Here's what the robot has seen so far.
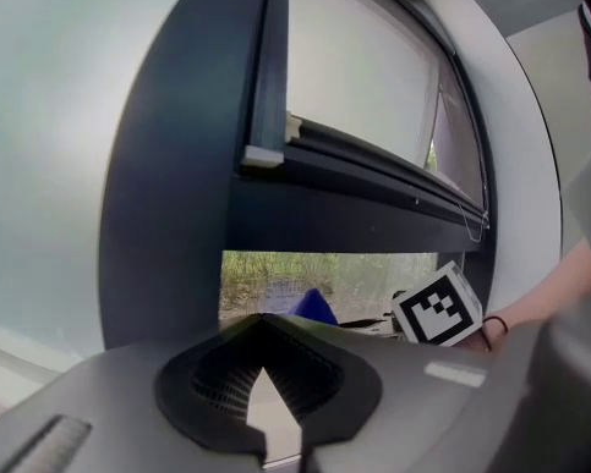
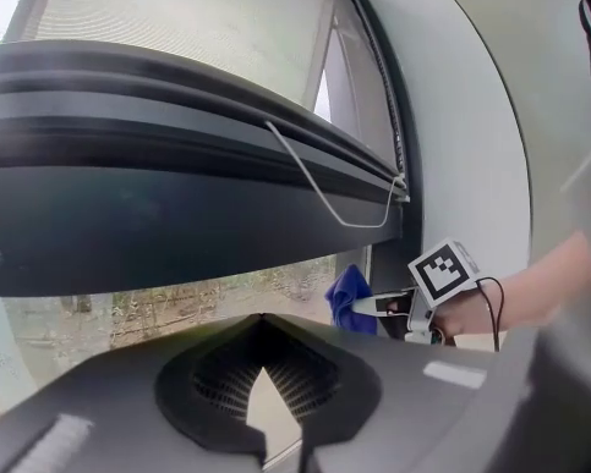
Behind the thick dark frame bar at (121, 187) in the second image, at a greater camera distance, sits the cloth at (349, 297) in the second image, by 23.3 cm.
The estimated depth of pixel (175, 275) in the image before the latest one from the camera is 9.1 cm.
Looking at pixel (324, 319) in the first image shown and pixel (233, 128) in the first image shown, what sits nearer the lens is pixel (233, 128) in the first image shown.
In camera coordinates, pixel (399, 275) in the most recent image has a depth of 43.4 cm.
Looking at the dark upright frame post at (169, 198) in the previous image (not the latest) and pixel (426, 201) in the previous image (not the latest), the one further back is pixel (426, 201) in the previous image (not the latest).
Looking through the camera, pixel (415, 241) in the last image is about 40.8 cm away.
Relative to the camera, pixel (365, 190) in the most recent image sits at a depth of 22.9 cm.
